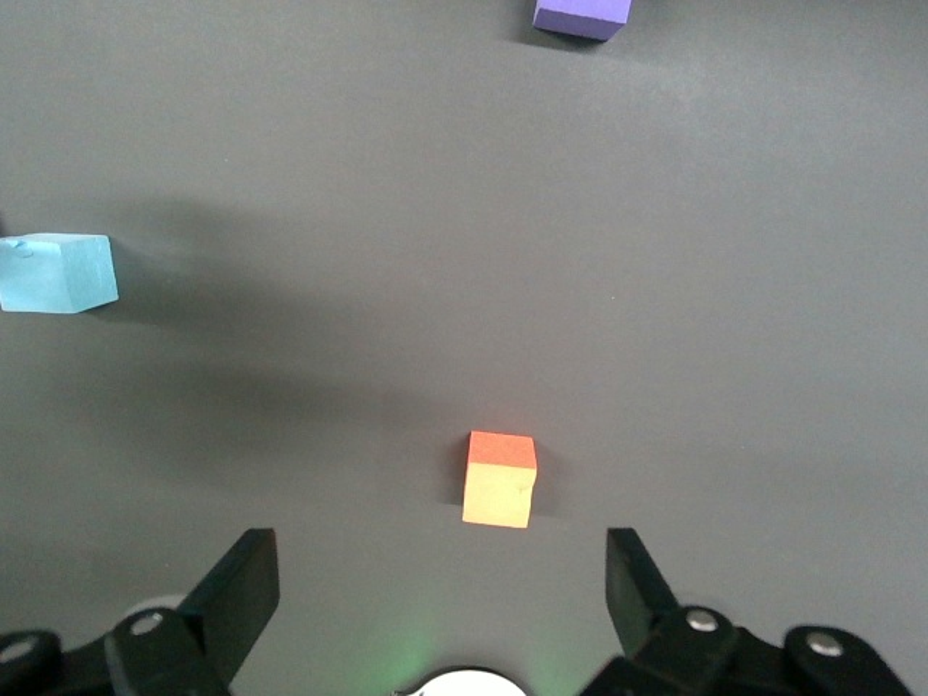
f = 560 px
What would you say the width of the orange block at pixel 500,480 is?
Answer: 60 mm
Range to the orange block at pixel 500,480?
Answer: 496 mm
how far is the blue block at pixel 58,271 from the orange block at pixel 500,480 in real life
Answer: 406 mm
